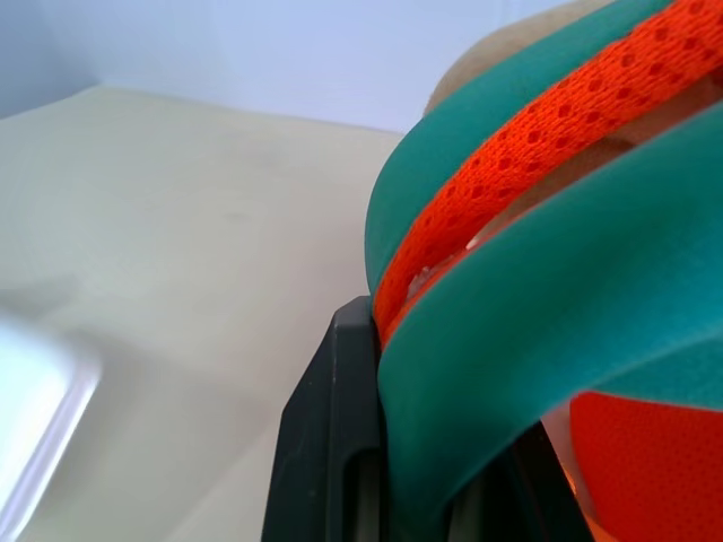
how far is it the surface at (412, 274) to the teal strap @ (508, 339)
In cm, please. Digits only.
2.0
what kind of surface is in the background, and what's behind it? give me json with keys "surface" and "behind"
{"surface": "plain cream or beige flat surface", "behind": "pale bluish-white wall"}
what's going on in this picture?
a close-up of a dark gripper by a soft teal item with bright orange-red mesh, over a pale surface with part of a white object at the left.
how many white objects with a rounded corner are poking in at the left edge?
just one
